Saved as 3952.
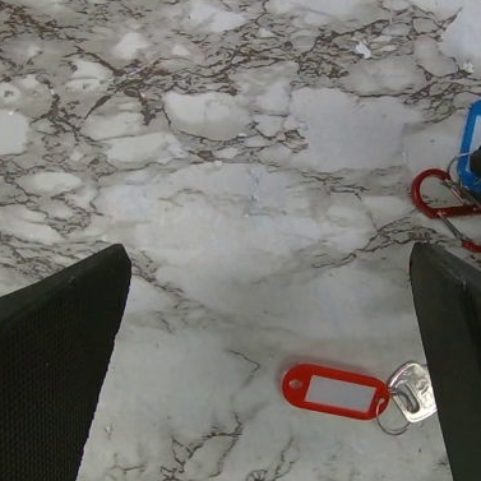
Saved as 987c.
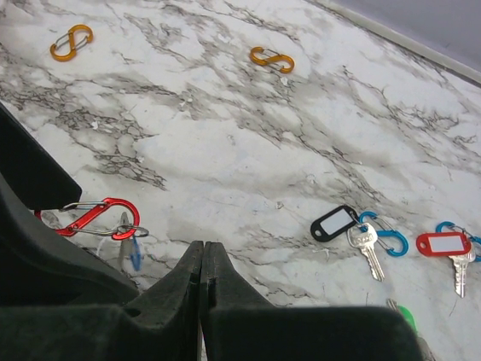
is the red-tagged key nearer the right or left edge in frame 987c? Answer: Right
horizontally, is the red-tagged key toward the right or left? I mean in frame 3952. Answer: Right
